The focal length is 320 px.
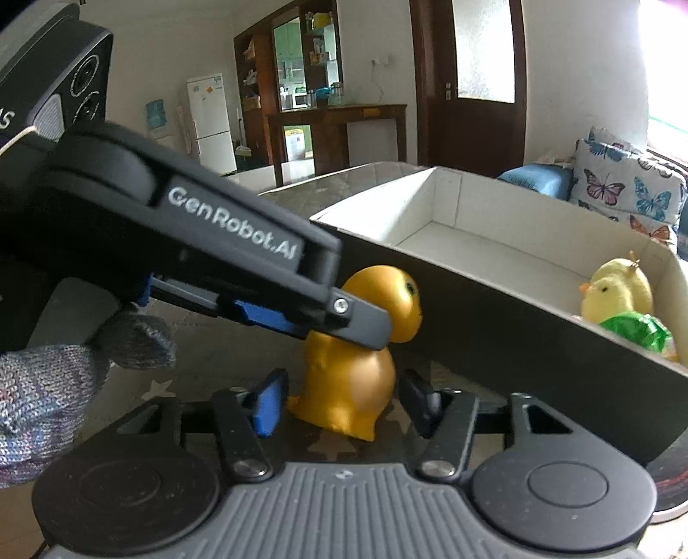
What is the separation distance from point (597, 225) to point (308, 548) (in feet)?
1.059

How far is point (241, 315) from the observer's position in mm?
151

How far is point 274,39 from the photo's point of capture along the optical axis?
3.128 meters

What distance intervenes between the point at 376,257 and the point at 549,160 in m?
1.665

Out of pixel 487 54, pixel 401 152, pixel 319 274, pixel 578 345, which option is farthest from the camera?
pixel 401 152

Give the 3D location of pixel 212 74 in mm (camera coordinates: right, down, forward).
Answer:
(-1711, -2918, 3145)

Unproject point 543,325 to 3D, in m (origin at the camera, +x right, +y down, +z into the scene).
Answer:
(0.091, 0.012, 0.125)

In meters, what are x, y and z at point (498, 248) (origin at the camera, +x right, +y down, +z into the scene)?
(0.160, -0.052, 0.300)

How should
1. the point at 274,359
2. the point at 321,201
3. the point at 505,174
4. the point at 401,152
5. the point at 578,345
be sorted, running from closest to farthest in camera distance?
1. the point at 578,345
2. the point at 274,359
3. the point at 321,201
4. the point at 505,174
5. the point at 401,152

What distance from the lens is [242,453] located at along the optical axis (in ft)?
0.200

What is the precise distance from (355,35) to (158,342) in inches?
118.08

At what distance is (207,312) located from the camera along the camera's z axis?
15.0 cm

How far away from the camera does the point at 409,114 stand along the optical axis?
2133 millimetres

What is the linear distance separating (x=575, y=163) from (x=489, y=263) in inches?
56.67

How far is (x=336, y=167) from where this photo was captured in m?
2.945

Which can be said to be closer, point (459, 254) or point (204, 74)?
point (459, 254)

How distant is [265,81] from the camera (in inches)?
136.12

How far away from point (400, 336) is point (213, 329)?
0.158 m

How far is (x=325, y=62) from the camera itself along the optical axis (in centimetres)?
264.2

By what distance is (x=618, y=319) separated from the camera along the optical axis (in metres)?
0.115

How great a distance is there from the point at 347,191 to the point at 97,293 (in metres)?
0.465

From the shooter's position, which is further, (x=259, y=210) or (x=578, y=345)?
(x=578, y=345)

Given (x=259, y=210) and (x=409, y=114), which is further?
(x=409, y=114)
